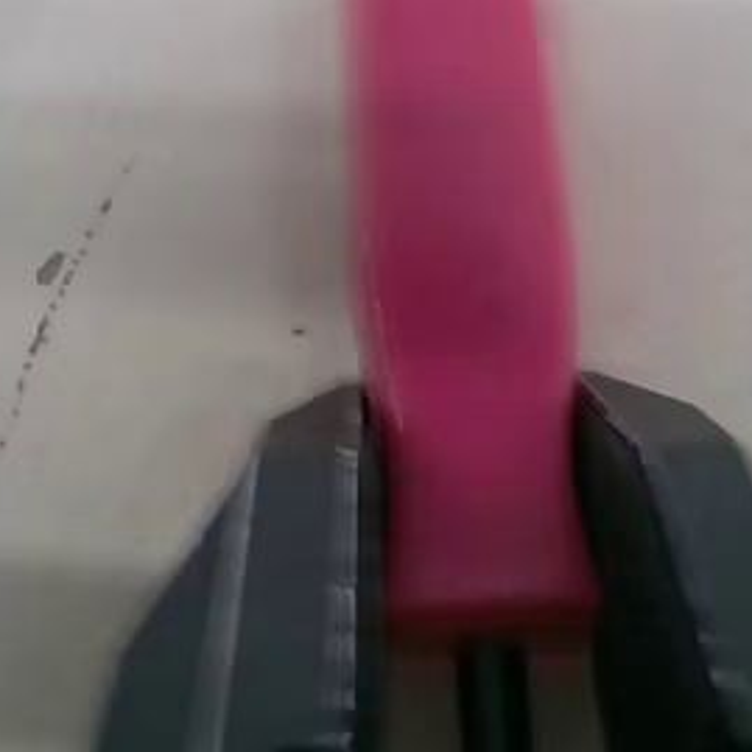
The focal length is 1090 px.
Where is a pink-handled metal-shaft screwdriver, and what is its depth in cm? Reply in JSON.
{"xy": [443, 102], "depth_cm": 10.5}
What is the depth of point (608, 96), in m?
0.113
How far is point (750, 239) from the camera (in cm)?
10.4
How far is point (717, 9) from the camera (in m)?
0.117
